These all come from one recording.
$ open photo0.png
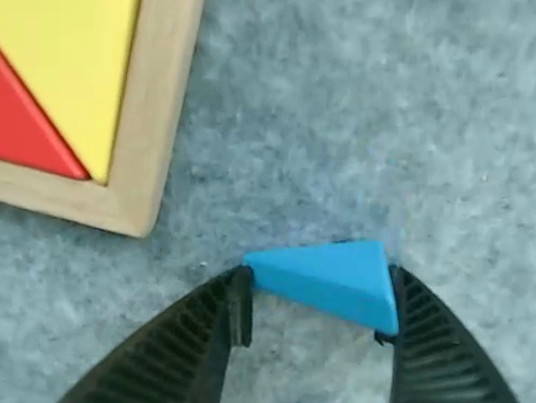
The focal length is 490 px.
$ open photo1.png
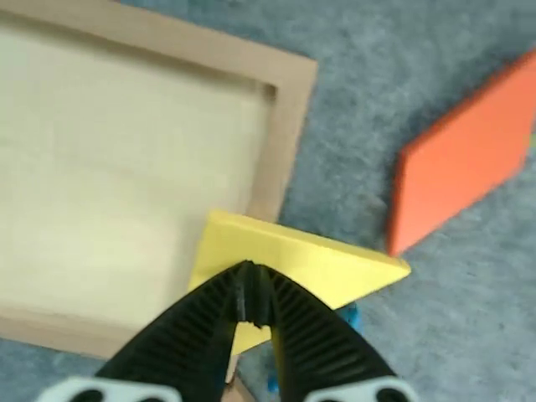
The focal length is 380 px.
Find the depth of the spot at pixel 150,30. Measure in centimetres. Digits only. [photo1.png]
10.3
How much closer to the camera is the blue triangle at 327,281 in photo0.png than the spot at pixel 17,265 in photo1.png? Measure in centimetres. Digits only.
3.1
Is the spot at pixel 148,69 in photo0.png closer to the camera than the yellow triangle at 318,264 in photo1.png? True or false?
True
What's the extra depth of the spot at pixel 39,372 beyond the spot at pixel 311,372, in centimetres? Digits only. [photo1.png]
7.3
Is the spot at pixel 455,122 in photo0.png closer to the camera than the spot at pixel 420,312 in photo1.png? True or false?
True
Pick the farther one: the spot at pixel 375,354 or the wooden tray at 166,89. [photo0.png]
spot at pixel 375,354
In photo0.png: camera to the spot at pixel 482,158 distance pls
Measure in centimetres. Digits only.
10.8
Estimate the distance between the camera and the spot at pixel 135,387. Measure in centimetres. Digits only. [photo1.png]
7.2
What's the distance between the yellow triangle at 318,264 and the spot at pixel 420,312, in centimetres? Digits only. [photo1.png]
4.9
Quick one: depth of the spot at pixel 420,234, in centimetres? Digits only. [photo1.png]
12.0
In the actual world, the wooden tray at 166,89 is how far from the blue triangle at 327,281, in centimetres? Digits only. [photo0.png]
5.2
